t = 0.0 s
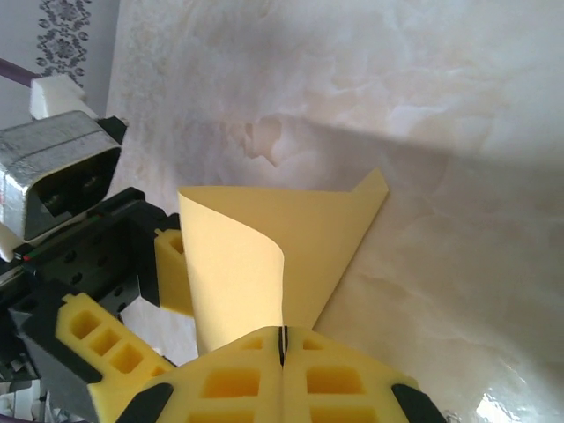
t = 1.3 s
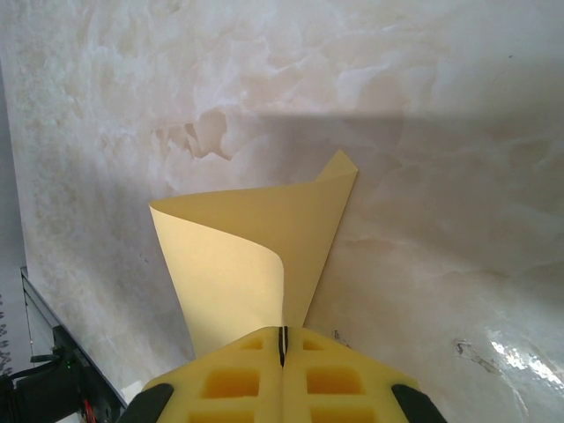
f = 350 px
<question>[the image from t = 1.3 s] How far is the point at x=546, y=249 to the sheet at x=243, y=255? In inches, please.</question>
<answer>3.6 inches</answer>
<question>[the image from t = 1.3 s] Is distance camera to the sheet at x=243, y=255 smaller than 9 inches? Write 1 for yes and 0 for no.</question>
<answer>1</answer>
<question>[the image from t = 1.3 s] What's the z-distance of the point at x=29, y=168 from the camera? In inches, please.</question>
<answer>19.1 inches</answer>
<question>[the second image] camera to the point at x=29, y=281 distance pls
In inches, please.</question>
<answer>23.4 inches</answer>
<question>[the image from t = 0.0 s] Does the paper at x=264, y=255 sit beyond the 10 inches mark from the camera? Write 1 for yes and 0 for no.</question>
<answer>0</answer>
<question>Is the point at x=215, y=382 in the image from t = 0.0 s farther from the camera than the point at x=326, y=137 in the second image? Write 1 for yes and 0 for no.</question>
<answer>0</answer>
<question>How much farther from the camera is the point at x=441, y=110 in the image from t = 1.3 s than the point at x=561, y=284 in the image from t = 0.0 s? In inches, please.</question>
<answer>0.9 inches</answer>
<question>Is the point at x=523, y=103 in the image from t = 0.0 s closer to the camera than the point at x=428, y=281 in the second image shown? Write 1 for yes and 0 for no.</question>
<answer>1</answer>
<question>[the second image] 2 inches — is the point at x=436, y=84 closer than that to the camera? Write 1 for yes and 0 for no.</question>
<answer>0</answer>
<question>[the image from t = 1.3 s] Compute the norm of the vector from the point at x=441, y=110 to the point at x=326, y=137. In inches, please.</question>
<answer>1.8 inches</answer>
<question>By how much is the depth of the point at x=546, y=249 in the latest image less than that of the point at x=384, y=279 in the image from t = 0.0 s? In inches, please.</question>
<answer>1.3 inches</answer>
